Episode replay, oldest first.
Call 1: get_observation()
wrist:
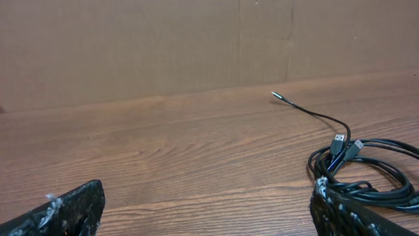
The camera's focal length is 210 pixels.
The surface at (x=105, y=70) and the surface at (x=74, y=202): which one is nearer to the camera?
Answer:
surface at (x=74, y=202)
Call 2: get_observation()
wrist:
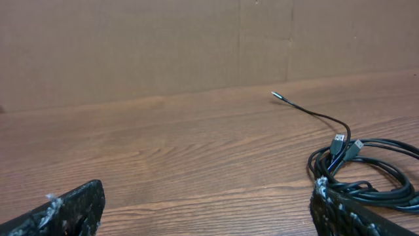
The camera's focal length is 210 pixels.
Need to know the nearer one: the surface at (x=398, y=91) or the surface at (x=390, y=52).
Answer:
surface at (x=398, y=91)
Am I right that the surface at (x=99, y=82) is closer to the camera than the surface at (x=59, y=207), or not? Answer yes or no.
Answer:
no
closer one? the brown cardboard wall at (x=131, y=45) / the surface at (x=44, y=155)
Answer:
surface at (x=44, y=155)
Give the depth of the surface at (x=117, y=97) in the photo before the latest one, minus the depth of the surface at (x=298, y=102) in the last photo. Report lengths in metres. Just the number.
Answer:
0.093
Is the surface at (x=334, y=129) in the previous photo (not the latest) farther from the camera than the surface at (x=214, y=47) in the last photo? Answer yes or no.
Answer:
no
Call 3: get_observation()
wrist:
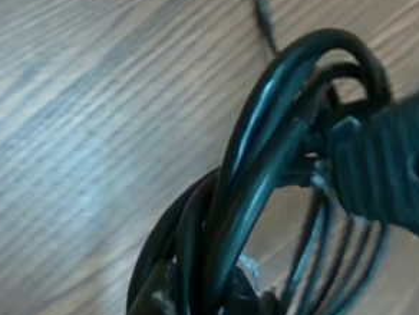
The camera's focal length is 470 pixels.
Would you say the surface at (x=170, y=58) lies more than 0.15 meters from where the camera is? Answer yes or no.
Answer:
yes
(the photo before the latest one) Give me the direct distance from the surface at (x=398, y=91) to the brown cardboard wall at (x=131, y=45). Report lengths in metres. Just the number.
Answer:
0.693
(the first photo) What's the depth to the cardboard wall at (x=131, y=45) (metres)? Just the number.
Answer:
0.549
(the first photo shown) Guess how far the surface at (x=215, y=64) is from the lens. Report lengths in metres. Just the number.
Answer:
0.599
